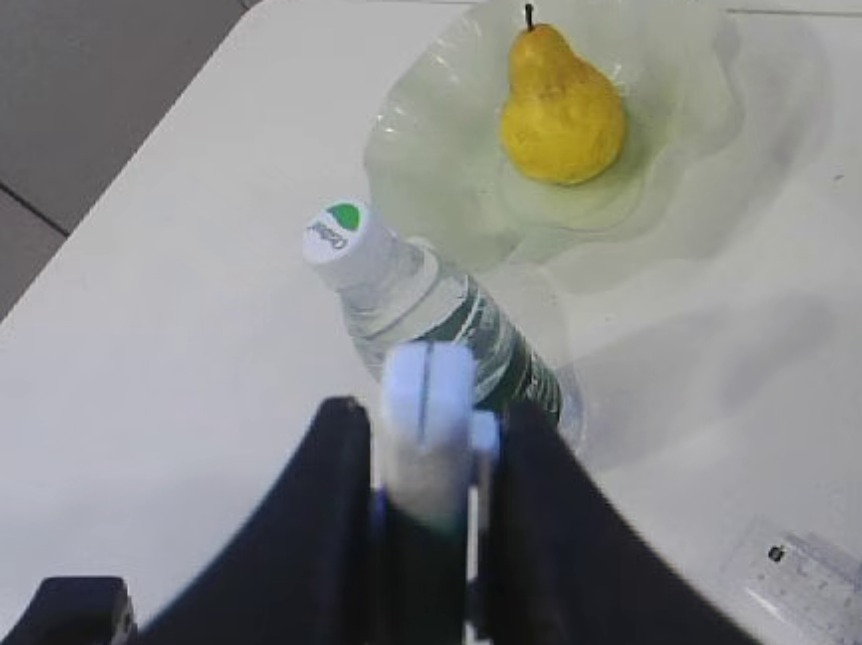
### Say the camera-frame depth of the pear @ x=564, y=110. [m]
approx. 0.524 m

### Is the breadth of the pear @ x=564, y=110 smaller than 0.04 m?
no

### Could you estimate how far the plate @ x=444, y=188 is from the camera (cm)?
approx. 59.9 cm

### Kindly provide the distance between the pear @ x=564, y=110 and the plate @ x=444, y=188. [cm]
approx. 10.6 cm

